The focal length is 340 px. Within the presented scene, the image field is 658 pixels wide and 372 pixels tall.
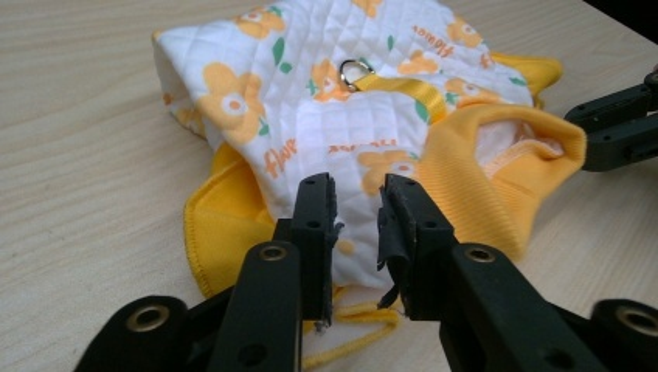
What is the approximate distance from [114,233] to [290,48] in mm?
100

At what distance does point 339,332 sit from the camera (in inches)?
4.86

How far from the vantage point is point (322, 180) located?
0.098 metres

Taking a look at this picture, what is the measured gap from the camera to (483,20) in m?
0.323

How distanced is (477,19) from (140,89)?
303 mm

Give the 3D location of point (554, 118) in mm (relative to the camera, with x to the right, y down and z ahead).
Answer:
(109, -33, 161)

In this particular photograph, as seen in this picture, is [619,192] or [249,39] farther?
[619,192]

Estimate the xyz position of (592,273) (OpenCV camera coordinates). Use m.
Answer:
(0.134, 0.045, 0.171)

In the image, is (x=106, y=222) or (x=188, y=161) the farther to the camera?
(x=188, y=161)

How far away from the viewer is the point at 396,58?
0.190m

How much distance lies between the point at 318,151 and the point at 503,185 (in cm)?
8.6

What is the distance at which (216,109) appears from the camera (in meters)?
0.098

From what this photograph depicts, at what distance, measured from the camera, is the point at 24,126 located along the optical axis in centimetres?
13.8

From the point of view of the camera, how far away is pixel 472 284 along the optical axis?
0.061m

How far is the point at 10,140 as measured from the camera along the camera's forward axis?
0.438 ft

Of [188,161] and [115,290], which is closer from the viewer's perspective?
[115,290]

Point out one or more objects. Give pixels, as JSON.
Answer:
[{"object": "metal ring", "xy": [354, 72]}, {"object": "garment", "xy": [342, 115]}, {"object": "loose yellow cord", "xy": [349, 341]}]
